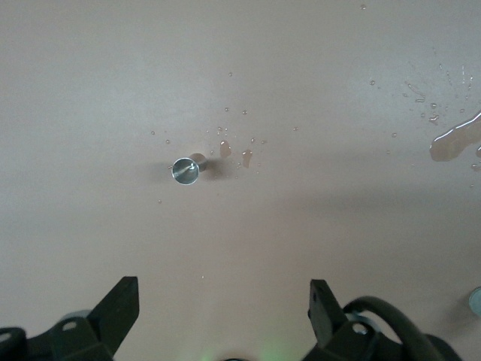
I want to know the distance between the gripper fingertips and the metal cup.
approx. 376 mm
